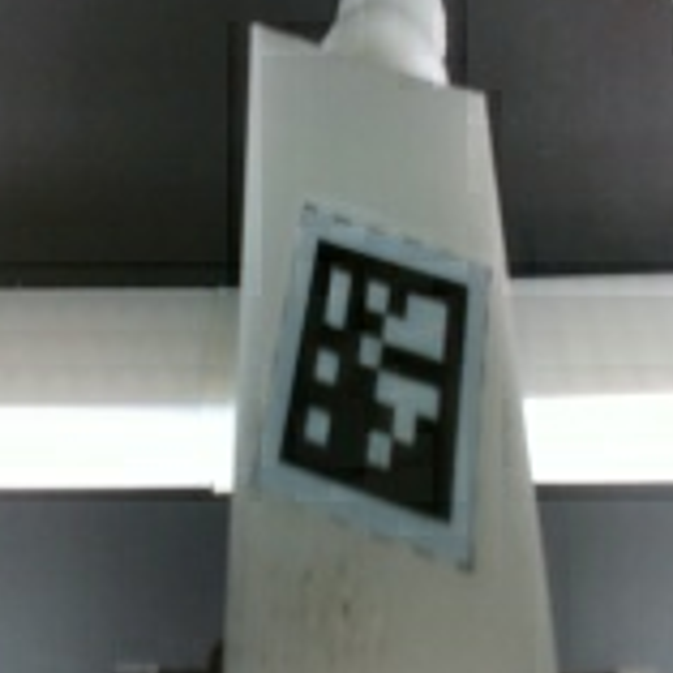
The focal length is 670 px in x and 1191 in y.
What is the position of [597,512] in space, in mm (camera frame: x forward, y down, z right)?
(254, 37, 98)

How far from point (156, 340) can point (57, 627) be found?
12.7 centimetres

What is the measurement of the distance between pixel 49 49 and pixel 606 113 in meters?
0.154

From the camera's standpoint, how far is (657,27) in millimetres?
180

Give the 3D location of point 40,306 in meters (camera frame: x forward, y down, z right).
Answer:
(0.215, -0.005, -0.094)

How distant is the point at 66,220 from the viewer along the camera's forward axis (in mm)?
208

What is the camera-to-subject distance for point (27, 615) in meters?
0.288

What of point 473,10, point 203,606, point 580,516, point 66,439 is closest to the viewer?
point 473,10

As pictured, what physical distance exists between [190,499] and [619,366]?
153 mm

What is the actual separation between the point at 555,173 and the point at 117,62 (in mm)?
125

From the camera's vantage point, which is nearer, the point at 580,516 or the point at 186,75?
the point at 186,75

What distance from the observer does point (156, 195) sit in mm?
204

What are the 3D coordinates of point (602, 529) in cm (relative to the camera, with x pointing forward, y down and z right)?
(25.8, 4.1, 10.1)

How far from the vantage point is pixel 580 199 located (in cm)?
20.0

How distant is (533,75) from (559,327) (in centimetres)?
4.3

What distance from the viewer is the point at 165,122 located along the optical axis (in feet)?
0.637

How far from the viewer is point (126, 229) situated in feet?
0.685

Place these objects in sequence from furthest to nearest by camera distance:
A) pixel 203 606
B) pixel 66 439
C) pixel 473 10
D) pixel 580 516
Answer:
pixel 203 606 → pixel 580 516 → pixel 66 439 → pixel 473 10

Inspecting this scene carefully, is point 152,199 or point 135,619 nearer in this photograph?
point 152,199

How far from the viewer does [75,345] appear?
0.207m

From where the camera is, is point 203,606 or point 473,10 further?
point 203,606

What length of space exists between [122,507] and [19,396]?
0.067 m

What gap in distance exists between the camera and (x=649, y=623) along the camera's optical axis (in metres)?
0.280
